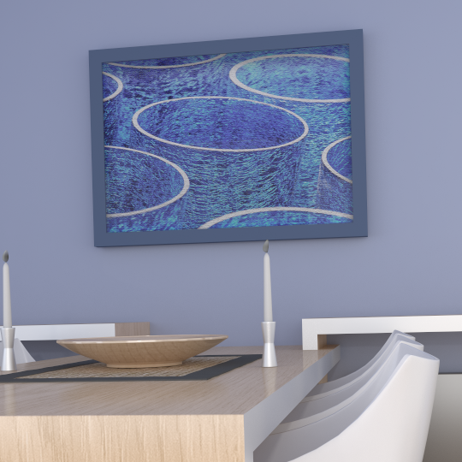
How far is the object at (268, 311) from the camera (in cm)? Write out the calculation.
Opposite edges: (266, 240), (269, 366)
True size ~ 34.7 cm
Size in pixels = sqrt((269 - 266)**2 + (366 - 240)**2) = 126 px
Focal length ~ 760 px
Depth = focal length * true size / size in pixels = 760 * 34.7 / 126 = 209.3 cm
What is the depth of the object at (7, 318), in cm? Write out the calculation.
Opposite edges: (7, 251), (7, 371)
True size ~ 34.3 cm
Size in pixels = 371 - 251 = 120 px
Depth = focal length * true size / size in pixels = 760 * 34.3 / 120 = 217.2 cm
